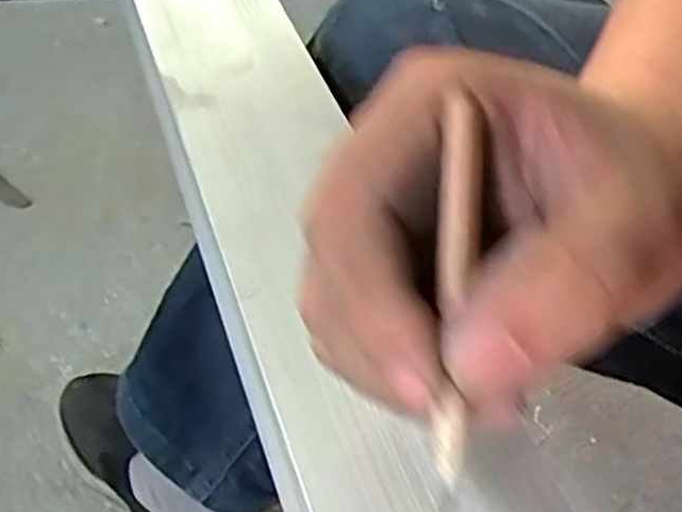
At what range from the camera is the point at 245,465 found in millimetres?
575

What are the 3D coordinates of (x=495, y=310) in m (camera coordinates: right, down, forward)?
(0.029, 0.010, 0.149)

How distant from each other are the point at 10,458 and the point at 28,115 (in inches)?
24.35

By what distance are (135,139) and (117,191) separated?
0.278 feet

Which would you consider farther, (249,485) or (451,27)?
(249,485)

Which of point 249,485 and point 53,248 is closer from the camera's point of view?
point 249,485

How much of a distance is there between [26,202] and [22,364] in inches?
10.69

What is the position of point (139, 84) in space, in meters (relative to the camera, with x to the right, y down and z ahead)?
(-0.271, -0.235, 1.189)

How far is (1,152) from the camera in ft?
3.671

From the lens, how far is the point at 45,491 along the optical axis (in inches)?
29.48

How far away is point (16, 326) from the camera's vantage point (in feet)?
2.935

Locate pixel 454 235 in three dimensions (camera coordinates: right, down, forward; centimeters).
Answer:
(2.3, -0.4, 15.9)

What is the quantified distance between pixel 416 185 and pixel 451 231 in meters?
0.011

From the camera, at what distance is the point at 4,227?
1022 mm

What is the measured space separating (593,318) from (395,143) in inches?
2.04

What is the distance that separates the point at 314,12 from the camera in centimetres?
74.6

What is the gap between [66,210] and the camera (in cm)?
109.0

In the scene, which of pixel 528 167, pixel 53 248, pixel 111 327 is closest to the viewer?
pixel 528 167

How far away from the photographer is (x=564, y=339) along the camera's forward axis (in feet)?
0.484

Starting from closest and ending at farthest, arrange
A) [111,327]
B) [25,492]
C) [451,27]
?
1. [451,27]
2. [25,492]
3. [111,327]

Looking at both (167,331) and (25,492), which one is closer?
(167,331)

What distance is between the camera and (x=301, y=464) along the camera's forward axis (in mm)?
227

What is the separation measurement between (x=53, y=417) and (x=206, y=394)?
0.292 m
